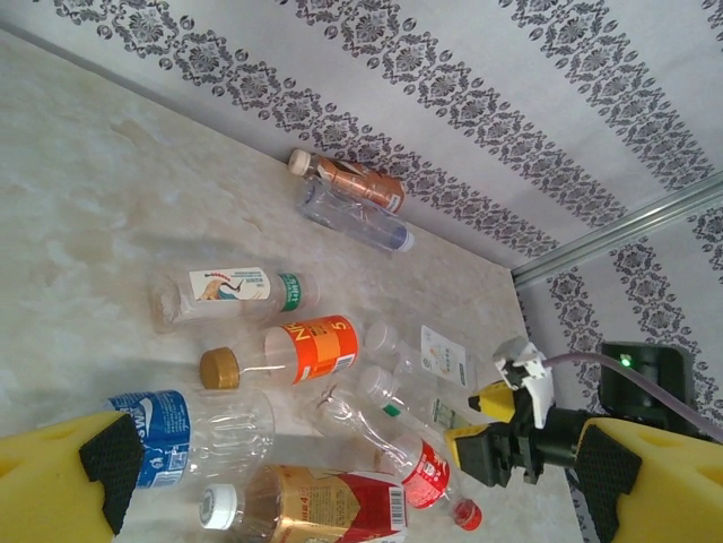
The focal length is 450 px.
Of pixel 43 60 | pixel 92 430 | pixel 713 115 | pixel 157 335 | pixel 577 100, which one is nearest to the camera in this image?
pixel 92 430

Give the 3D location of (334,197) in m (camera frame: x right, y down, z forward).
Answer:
(-0.025, -0.101, 0.580)

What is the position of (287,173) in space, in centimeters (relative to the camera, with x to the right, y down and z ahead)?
(-8.8, -13.5, 59.1)

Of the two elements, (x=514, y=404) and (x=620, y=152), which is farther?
(x=620, y=152)

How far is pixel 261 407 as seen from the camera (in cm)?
37.2

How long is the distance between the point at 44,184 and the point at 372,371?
366 mm

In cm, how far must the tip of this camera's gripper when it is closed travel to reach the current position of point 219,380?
30.3

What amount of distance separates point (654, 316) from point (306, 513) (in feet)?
2.328

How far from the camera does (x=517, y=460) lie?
1.404 ft

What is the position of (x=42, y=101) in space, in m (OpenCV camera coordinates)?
(-0.289, -0.161, 0.407)

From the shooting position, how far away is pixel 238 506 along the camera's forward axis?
32.9 cm

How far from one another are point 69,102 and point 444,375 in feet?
1.806

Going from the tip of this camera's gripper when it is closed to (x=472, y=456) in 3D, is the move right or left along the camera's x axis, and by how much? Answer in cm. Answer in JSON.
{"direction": "right", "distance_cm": 11.8}

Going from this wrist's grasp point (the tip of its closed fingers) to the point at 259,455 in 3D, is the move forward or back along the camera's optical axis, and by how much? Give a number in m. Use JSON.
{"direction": "forward", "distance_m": 0.259}

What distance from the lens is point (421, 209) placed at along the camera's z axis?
74.7cm

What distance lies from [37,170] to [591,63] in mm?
591

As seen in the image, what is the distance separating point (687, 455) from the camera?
7.3 cm

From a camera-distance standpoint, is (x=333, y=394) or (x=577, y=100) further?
(x=577, y=100)

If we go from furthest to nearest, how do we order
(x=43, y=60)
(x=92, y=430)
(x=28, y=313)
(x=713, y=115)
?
(x=713, y=115) → (x=43, y=60) → (x=28, y=313) → (x=92, y=430)

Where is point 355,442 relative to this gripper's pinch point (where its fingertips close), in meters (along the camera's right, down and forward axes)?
(0.001, 0.147, 0.387)

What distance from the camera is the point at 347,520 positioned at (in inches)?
14.25

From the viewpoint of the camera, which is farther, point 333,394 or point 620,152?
point 620,152

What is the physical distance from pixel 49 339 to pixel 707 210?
93.7cm

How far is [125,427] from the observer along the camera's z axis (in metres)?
0.090

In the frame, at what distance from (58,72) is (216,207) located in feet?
0.635

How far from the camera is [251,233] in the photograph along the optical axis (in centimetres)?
50.8

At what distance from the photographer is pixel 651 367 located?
0.384 metres
